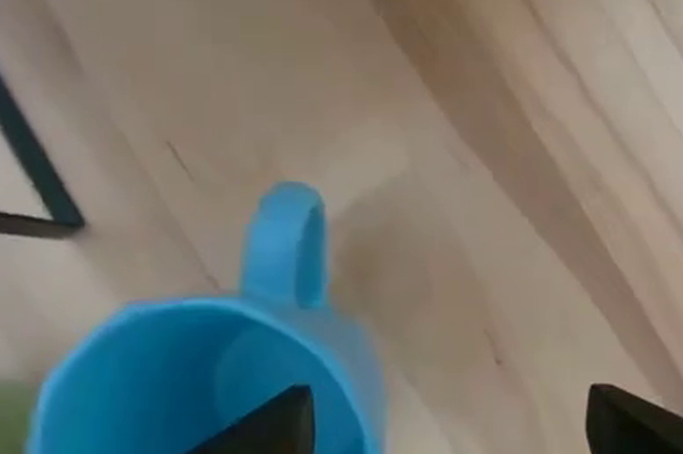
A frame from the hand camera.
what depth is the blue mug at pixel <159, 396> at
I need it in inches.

7.6

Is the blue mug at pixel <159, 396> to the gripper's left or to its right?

left

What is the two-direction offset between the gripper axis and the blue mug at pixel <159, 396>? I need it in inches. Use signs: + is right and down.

-3.7, 1.6

